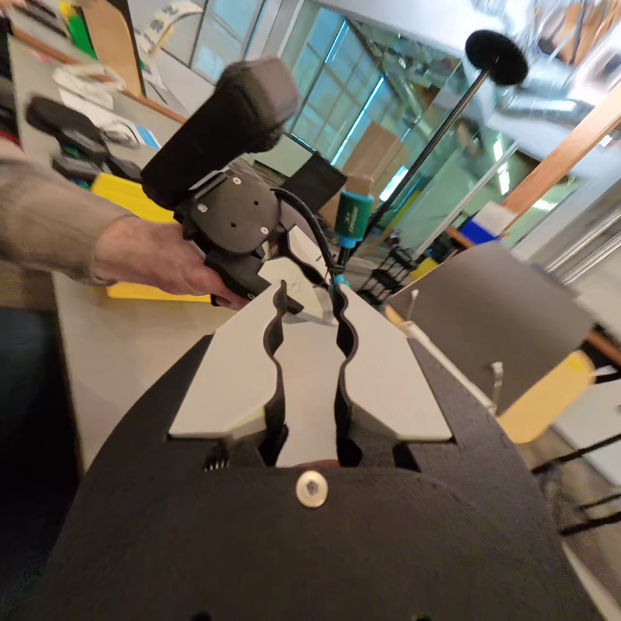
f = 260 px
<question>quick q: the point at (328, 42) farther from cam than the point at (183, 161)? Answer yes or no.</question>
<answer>yes</answer>
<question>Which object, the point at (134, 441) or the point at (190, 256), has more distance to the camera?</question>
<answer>the point at (190, 256)</answer>
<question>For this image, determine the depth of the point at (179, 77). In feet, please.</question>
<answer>roughly 12.4 feet</answer>
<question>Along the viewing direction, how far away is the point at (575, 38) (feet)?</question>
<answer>roughly 8.0 feet</answer>
